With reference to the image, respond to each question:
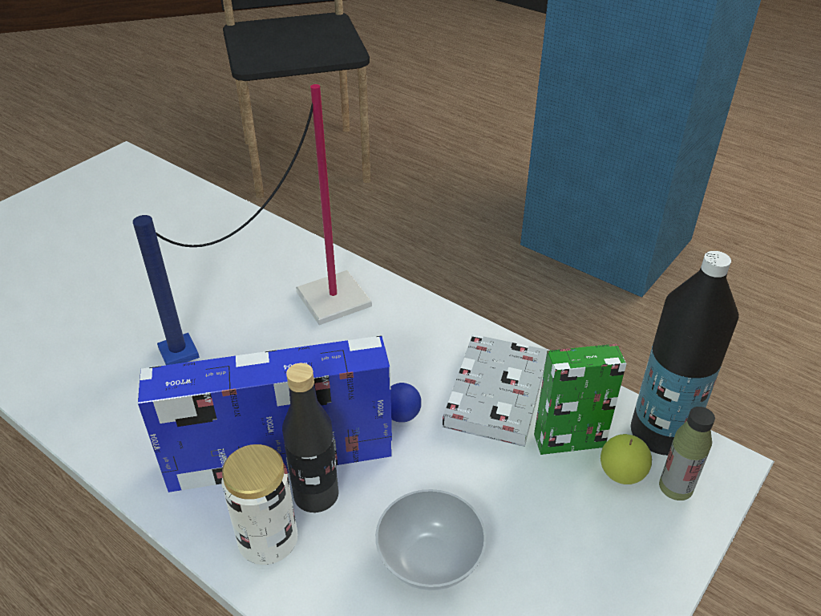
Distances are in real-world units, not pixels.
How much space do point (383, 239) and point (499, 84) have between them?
47.63 inches

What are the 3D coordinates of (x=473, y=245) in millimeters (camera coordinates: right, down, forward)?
(202, -199, 2527)

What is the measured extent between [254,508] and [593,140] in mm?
1584

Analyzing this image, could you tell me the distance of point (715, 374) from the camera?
3.288 feet

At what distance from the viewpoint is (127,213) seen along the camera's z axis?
1536 mm

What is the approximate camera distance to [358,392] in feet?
3.262

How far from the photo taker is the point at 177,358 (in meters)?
1.217

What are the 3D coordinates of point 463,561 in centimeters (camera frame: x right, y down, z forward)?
(6.5, 30.9, 96.0)

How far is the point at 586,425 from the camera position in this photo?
1065 mm

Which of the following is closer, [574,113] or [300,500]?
[300,500]

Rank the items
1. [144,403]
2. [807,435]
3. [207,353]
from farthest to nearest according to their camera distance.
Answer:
1. [807,435]
2. [207,353]
3. [144,403]

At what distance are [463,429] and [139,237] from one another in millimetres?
524

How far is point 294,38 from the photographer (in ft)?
8.601

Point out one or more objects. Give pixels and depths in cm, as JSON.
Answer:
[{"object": "ball", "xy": [404, 402], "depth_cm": 110.2}, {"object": "bottle", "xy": [309, 444], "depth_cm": 93.4}]

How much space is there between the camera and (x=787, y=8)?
4.036 metres

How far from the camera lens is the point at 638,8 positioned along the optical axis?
1.874 meters

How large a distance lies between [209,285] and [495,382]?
540 mm

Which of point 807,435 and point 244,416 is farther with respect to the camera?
point 807,435
